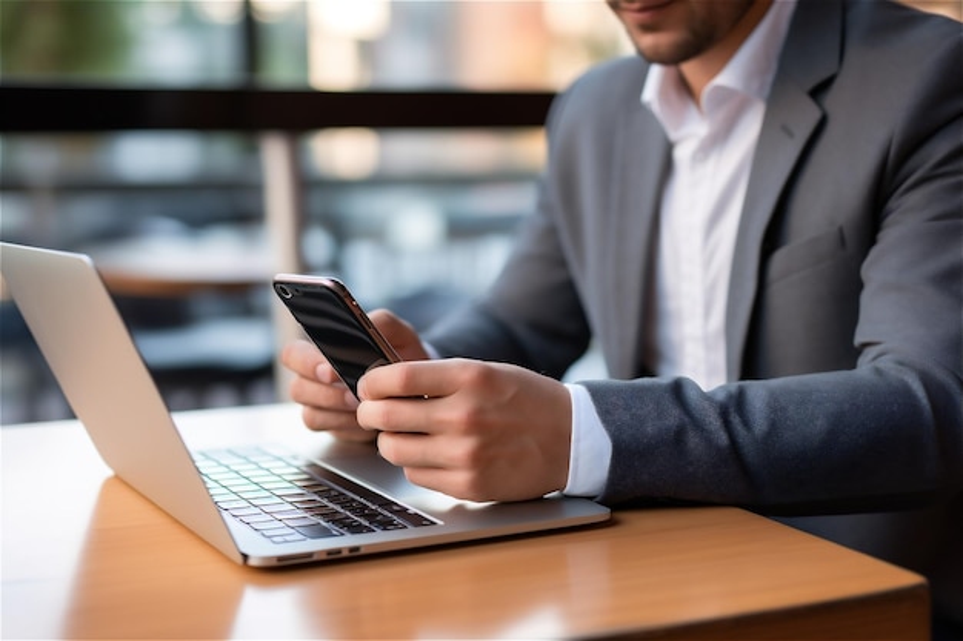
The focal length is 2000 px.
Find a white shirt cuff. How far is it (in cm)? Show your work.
Location: (586, 446)
Edges: (582, 386), (589, 495)
Size in pixels = √((589 - 582)² + (495 - 386)²) = 109 px
Actual size ≈ 8.4 cm
Distance = focal length × actual size / size in pixels = 2000 × 8.4 / 109 = 154.1 cm
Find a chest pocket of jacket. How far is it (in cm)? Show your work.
Location: (805, 254)
Edges: (766, 272), (845, 237)
Size in pixels = √((845 - 766)² + (272 - 237)²) = 86 px
Actual size ≈ 8.4 cm
Distance = focal length × actual size / size in pixels = 2000 × 8.4 / 86 = 195.3 cm
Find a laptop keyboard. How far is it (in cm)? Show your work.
Location: (296, 498)
Edges: (197, 468), (434, 523)
Size in pixels = √((434 - 197)² + (523 - 468)²) = 243 px
Actual size ≈ 18.9 cm
Distance = focal length × actual size / size in pixels = 2000 × 18.9 / 243 = 155.6 cm
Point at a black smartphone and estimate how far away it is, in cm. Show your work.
Location: (336, 325)
Edges: (286, 274), (374, 366)
Size in pixels = √((374 - 286)² + (366 - 274)²) = 127 px
Actual size ≈ 9.7 cm
Distance = focal length × actual size / size in pixels = 2000 × 9.7 / 127 = 152.8 cm
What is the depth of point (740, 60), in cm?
205.8
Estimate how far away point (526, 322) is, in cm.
225.2
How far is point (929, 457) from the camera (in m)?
1.614
